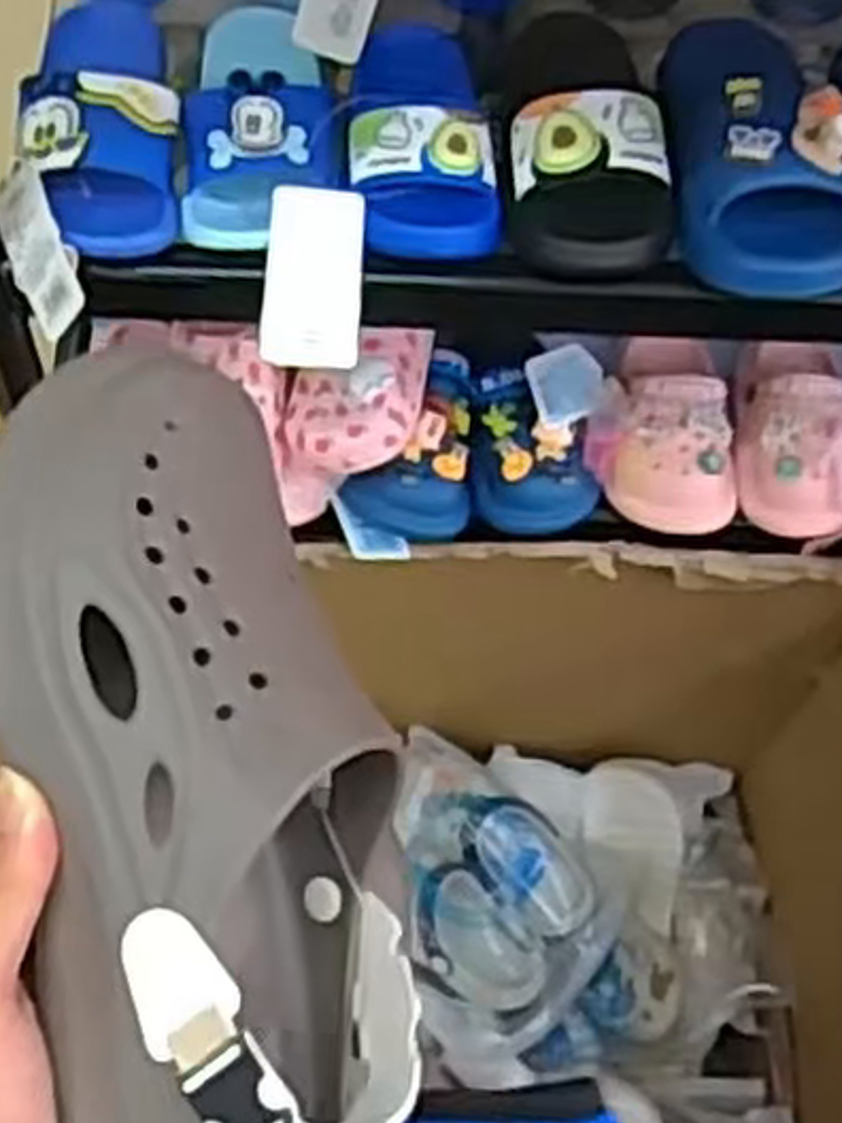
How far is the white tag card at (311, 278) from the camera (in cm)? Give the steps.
Endpoints: (315, 187), (303, 370)
Real span: about 9.5 cm
Apparent span = sqrt((315 - 303)^2 + (370 - 187)^2) = 183 px
Focal length: about 1500 px
Depth = focal length * real span / apparent span = 1500 * 9.5 / 183 = 77.9 cm
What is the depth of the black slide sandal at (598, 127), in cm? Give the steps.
Endpoints: (581, 11), (593, 277)
Real span: about 14.5 cm
Apparent span = sqrt((593 - 581)^2 + (277 - 11)^2) = 266 px
Depth = focal length * real span / apparent span = 1500 * 14.5 / 266 = 81.8 cm
